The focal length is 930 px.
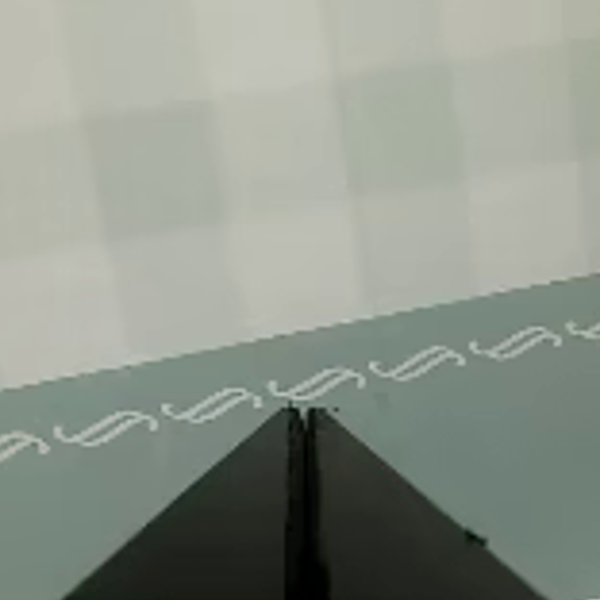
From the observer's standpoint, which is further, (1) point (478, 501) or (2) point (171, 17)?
(1) point (478, 501)

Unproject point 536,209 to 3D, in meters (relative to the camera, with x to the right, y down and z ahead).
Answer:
(0.080, -0.031, 0.311)

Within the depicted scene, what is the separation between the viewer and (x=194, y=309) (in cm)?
29.9

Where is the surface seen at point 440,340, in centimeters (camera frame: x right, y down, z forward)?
(4.8, 1.4, 31.3)

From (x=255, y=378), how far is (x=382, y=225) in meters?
0.07

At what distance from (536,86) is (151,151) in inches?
5.03

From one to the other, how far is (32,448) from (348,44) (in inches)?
6.43

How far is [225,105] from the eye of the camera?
0.29 meters

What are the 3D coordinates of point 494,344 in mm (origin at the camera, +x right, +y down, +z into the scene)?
(67, 15, 316)

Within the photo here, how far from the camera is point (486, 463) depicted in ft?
1.06

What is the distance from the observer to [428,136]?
0.990ft

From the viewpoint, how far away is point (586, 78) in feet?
1.00

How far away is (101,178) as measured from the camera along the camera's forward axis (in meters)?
0.29

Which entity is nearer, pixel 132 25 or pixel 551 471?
pixel 132 25

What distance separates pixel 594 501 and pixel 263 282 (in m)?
0.14

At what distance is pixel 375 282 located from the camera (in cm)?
30.7

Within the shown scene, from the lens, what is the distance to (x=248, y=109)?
291mm

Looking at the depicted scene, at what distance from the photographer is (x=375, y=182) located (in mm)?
302

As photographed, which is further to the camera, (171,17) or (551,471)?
(551,471)

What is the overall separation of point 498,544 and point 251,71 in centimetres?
18.4

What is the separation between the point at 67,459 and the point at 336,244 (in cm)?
11.2
